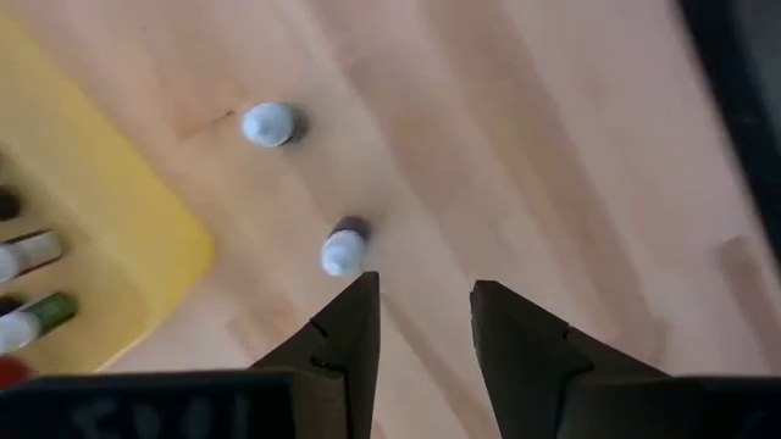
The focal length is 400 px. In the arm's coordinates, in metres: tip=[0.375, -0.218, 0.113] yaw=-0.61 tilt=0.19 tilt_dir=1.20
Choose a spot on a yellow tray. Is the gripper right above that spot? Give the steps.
Yellow tray: pixel (137, 260)
Spot straight below the gripper: (422, 230)
Gap right in the image: about -0.158 m
Gap up in the image: about -0.019 m
Image right, in the arm's axes = (cos(yaw), sin(yaw)) = (cos(-0.61), sin(-0.61)) = (0.820, -0.573)
Image up, in the arm's axes = (-sin(yaw), cos(yaw)) = (0.573, 0.820)
Move = gap right * image right + gap up * image up = -0.158 * (0.820, -0.573) + (-0.019) * (0.573, 0.820) = (-0.140, 0.075) m
Goal = tip + move = (0.375, -0.218) + (-0.140, 0.075) = (0.235, -0.143) m
Length of the move = sqrt((-0.140)^2 + 0.075^2) = 0.159 m
Lined up (within 0.02 m)? 0.159 >= 0.02, so no
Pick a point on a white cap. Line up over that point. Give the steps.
White cap: pixel (339, 257)
Spot straight below the gripper: (422, 230)
Gap right in the image: about -0.038 m
Gap up in the image: about -0.007 m
Image right, in the arm's axes = (cos(yaw), sin(yaw)) = (cos(-0.61), sin(-0.61)) = (0.820, -0.573)
Image up, in the arm's axes = (-sin(yaw), cos(yaw)) = (0.573, 0.820)
Move = gap right * image right + gap up * image up = -0.038 * (0.820, -0.573) + (-0.007) * (0.573, 0.820) = (-0.035, 0.016) m
Goal = tip + move = (0.375, -0.218) + (-0.035, 0.016) = (0.340, -0.202) m
Length of the move = sqrt((-0.035)^2 + 0.016^2) = 0.038 m
Lined up before moving (within 0.02 m)? 0.038 >= 0.02, so no
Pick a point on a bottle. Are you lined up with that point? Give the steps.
Bottle: pixel (31, 250)
Spot straight below the gripper: (422, 230)
Gap right in the image: about -0.199 m
Gap up in the image: about -0.009 m
Image right, in the arm's axes = (cos(yaw), sin(yaw)) = (cos(-0.61), sin(-0.61)) = (0.820, -0.573)
Image up, in the arm's axes = (-sin(yaw), cos(yaw)) = (0.573, 0.820)
Move = gap right * image right + gap up * image up = -0.199 * (0.820, -0.573) + (-0.009) * (0.573, 0.820) = (-0.168, 0.107) m
Goal = tip + move = (0.375, -0.218) + (-0.168, 0.107) = (0.207, -0.111) m
Length of the move = sqrt((-0.168)^2 + 0.107^2) = 0.199 m
Lined up (within 0.02 m)? 0.199 >= 0.02, so no
